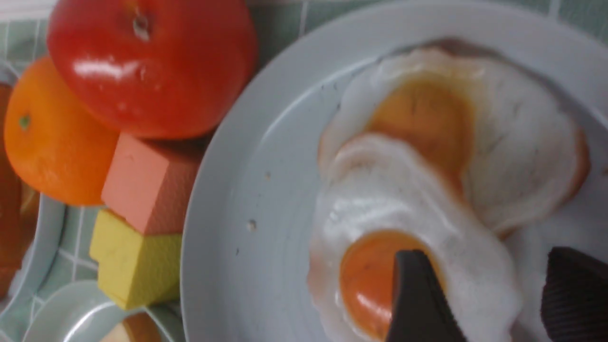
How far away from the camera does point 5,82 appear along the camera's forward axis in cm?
30.2

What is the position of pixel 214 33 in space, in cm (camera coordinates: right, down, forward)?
(-3.8, -5.6, 16.5)

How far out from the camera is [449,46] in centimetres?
14.8

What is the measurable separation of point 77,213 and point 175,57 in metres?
0.180

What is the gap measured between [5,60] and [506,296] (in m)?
0.399

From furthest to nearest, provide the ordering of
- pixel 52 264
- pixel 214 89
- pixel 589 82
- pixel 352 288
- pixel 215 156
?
pixel 52 264 > pixel 215 156 > pixel 214 89 > pixel 352 288 > pixel 589 82

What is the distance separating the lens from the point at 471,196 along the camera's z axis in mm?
144

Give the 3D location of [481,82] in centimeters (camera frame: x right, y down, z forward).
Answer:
(5.5, -3.2, 14.2)

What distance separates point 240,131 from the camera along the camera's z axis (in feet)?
0.619

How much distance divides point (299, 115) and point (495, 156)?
0.080m

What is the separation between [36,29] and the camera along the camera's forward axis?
32.6 cm

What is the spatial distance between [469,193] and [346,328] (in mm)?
64

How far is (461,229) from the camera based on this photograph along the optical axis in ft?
0.439

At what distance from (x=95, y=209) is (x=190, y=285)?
4.67 inches

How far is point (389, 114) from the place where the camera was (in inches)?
6.23

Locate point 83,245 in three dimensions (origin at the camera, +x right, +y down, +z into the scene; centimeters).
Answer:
(-15.0, 4.4, 28.4)

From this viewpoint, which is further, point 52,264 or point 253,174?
point 52,264

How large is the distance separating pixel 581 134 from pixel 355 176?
71mm

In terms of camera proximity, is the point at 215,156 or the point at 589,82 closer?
the point at 589,82

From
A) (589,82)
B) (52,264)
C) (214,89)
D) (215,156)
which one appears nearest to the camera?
(589,82)

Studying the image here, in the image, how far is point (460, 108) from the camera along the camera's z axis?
0.145 meters

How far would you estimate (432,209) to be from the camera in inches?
5.46

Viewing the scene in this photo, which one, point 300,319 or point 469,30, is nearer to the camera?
point 469,30
